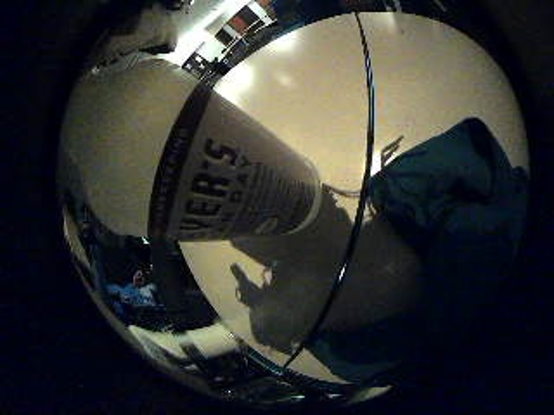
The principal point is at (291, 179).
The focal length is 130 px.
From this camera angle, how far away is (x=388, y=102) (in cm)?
10.5

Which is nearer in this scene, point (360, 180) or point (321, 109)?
point (360, 180)

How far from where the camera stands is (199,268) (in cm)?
20.0

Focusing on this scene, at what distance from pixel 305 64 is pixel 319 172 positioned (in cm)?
20.7

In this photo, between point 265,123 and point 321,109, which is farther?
point 265,123

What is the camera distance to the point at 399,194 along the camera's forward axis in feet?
0.242

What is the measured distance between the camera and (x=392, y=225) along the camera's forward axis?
7.9cm

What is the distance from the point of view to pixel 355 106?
0.120 m

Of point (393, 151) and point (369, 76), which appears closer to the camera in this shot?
point (393, 151)

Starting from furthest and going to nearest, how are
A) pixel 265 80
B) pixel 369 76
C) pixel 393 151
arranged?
pixel 265 80, pixel 369 76, pixel 393 151

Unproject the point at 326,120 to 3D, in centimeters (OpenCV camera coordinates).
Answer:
(3.5, -6.1, 13.5)

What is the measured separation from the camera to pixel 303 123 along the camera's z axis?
0.494 feet

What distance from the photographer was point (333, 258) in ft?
0.313

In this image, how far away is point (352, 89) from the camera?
0.420ft

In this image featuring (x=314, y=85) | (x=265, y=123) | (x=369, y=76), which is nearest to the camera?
(x=369, y=76)

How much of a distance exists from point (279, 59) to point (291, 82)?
5.81 inches

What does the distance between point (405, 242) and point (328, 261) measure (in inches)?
2.58

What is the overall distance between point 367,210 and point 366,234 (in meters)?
0.020

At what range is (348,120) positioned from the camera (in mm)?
121

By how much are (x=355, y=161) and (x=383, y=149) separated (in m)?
0.028

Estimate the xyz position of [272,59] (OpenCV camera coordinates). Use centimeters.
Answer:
(-6.0, -31.6, 27.7)

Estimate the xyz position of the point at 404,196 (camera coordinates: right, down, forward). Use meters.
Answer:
(0.075, 0.015, 0.071)

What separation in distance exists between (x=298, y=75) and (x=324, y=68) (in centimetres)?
4.8
